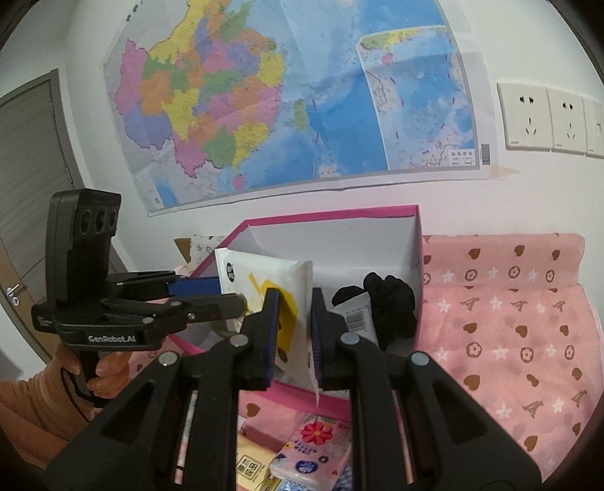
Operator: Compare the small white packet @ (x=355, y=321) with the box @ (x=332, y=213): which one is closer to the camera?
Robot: the small white packet
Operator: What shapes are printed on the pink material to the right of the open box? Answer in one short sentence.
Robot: It is printed with shapes such as hearts and stars.
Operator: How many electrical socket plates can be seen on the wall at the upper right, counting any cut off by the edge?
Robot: Three socket plates
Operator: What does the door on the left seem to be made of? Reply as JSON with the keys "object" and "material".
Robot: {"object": "door", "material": "wood"}
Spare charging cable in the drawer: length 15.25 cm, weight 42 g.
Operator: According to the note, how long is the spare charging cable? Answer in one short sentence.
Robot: The spare charging cable is 15.25 cm long.
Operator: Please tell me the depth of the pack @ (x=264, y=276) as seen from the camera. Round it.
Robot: about 13 centimetres
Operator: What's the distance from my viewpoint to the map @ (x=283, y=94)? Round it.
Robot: about 29 centimetres
